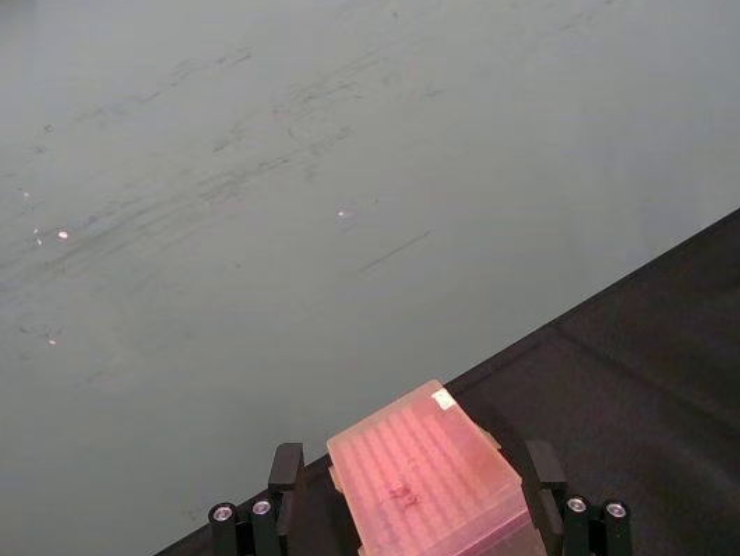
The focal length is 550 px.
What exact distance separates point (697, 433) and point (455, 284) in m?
0.54

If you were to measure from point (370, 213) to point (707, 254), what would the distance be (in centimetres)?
42.5

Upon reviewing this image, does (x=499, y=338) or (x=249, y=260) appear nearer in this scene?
(x=249, y=260)

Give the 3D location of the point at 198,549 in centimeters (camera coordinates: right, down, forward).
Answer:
(-11.3, 18.0, 37.4)

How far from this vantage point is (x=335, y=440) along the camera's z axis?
0.33 metres

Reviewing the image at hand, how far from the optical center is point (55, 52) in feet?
1.95

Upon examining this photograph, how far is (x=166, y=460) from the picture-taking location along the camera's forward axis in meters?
0.74

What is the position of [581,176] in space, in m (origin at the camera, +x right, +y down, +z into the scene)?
(0.330, -0.158, 0.843)

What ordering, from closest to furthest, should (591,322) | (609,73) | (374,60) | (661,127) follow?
1. (591,322)
2. (374,60)
3. (609,73)
4. (661,127)

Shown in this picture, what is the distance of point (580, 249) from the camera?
2.893 feet

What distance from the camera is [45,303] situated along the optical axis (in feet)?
2.12

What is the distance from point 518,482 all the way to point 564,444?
87mm

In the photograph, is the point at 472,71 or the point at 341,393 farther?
the point at 341,393

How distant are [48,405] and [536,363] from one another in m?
0.59

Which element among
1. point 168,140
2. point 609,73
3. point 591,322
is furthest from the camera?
point 609,73

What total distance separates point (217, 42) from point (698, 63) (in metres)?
0.74

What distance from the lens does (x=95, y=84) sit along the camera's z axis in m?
0.61

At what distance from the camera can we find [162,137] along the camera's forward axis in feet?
2.12

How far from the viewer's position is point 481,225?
31.96 inches

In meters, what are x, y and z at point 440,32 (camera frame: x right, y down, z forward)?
(0.094, -0.326, 0.714)

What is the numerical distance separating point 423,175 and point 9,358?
56.0 cm

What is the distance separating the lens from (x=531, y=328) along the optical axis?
0.89 metres

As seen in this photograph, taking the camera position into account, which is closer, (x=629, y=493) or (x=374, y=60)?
(x=629, y=493)
